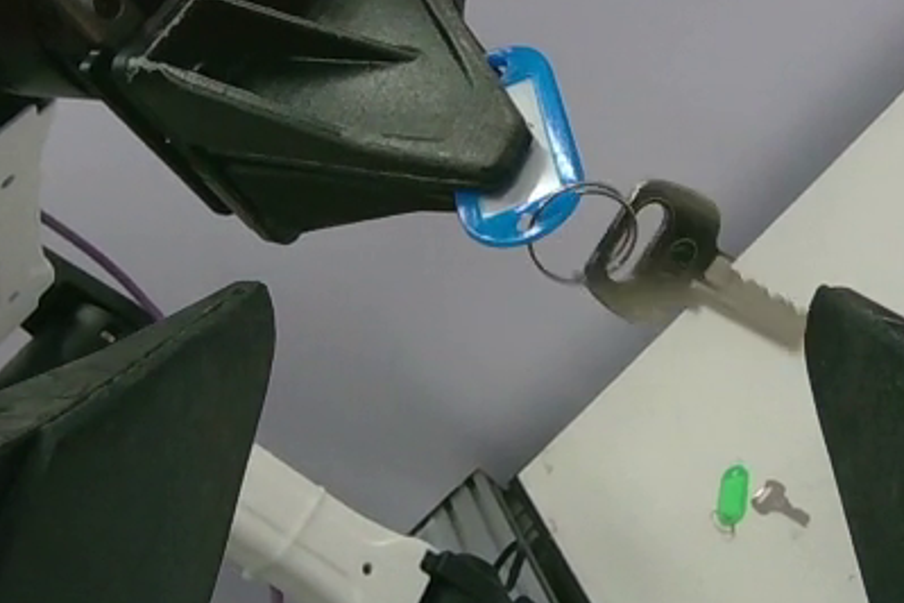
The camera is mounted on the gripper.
Query: Need depth of the blue tag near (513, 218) from the camera. Round it. Tell me briefly.
Result: Estimated at 14cm.
